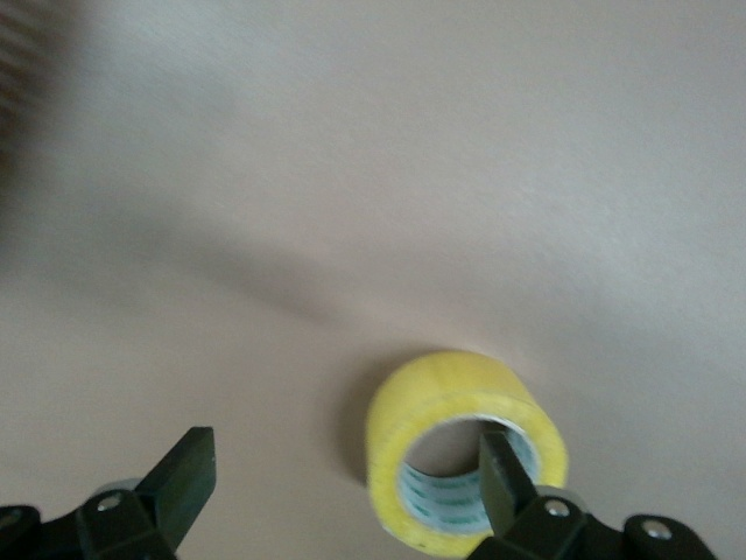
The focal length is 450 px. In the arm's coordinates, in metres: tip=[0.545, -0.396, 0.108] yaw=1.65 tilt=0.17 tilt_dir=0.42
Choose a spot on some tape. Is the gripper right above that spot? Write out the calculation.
Tape: at (434, 513)
Where the gripper would land: (348, 342)
Error right in the image ≈ 0.049 m
Error up in the image ≈ -0.101 m
Image right, in the arm's axes = (cos(yaw), sin(yaw)) = (cos(1.65), sin(1.65)) = (-0.079, 0.997)
Image up, in the arm's axes = (-sin(yaw), cos(yaw)) = (-0.997, -0.079)
Move = error right × image right + error up × image up = 0.049 × (-0.079, 0.997) + (-0.101) × (-0.997, -0.079) = (0.097, 0.057) m
Target = tip + move = (0.545, -0.396) + (0.097, 0.057) = (0.642, -0.339) m
Length of the move = √(0.097² + 0.057²) = 0.113 m
Lined up (within 0.02 m)? 0.113 ≥ 0.02, so no
